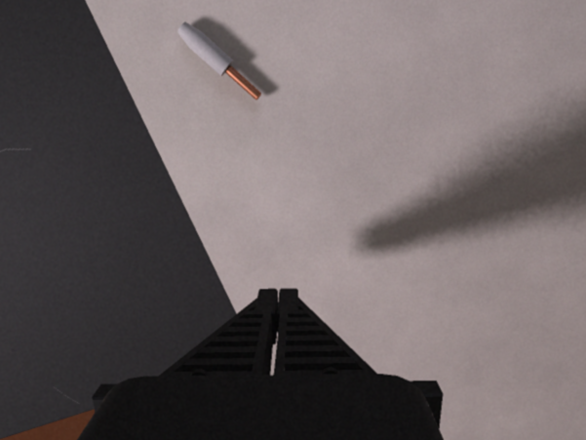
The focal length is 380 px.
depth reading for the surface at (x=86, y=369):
21.9cm
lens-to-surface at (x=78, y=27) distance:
16.2cm
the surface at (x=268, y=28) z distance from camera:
16.4cm
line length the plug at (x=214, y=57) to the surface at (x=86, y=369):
18.5cm
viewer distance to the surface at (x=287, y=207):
19.0cm
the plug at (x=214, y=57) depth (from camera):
16.0cm
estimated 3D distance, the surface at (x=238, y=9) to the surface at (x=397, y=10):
6.8cm
